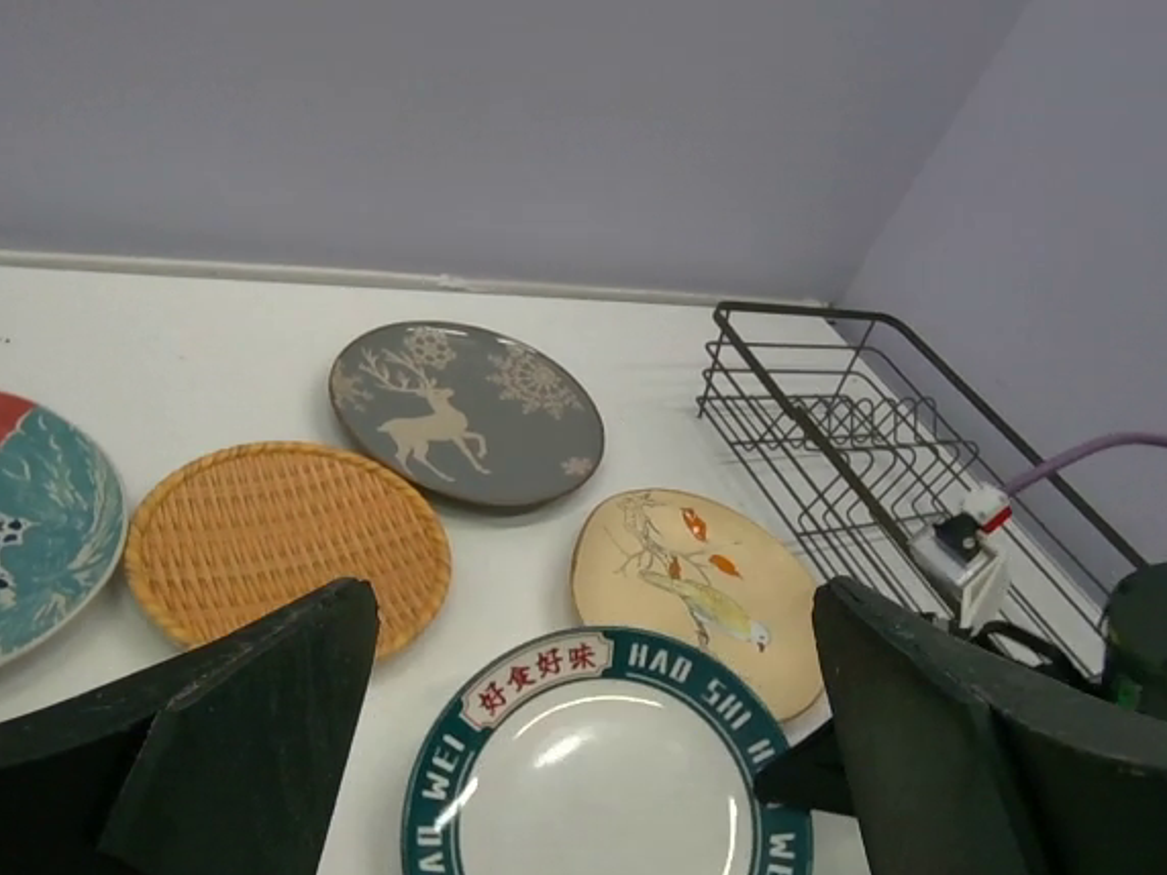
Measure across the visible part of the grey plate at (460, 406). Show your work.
Actual size: about 20.8 cm
Edges: (335, 366), (599, 460)
Apparent size = sqrt((599 - 335)^2 + (460 - 366)^2) = 280 px
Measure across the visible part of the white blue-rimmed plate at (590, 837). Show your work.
Actual size: about 17.6 cm
Edges: (407, 803), (759, 803)
Apparent size = 759 - 407 = 352 px
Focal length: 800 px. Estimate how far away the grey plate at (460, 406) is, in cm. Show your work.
Depth = focal length * actual size / apparent size = 800 * 20.8 / 280 = 59.4 cm
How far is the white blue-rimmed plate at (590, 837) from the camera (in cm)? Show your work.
Depth = focal length * actual size / apparent size = 800 * 17.6 / 352 = 40.0 cm
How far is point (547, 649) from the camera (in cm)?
43.7
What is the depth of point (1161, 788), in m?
0.06
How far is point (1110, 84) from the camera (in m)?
0.78
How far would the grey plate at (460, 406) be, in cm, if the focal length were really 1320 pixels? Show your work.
Depth = focal length * actual size / apparent size = 1320 * 20.8 / 280 = 98.1 cm
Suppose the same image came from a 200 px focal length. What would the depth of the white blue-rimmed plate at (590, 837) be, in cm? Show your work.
Depth = focal length * actual size / apparent size = 200 * 17.6 / 352 = 10.0 cm
